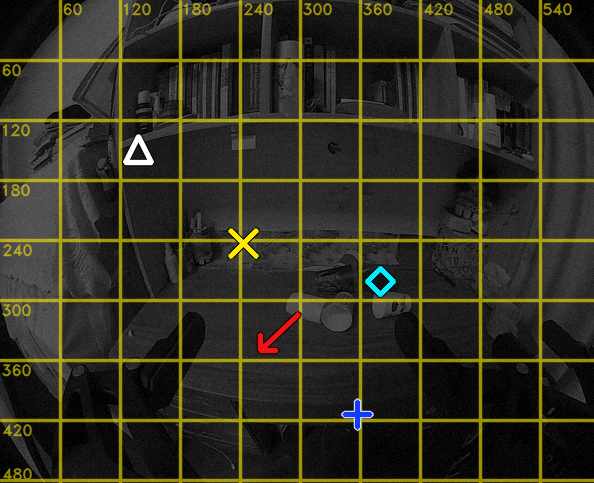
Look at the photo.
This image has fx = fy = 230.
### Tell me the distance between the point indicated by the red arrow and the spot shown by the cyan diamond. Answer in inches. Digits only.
14.6

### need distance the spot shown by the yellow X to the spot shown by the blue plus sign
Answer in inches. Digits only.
25.7

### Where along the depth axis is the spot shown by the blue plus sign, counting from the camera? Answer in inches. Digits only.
14.4

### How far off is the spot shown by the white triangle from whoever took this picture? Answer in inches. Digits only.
17.2

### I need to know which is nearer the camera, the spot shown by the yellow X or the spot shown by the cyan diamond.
spot shown by the cyan diamond

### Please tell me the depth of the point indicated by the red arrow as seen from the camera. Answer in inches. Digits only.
18.3

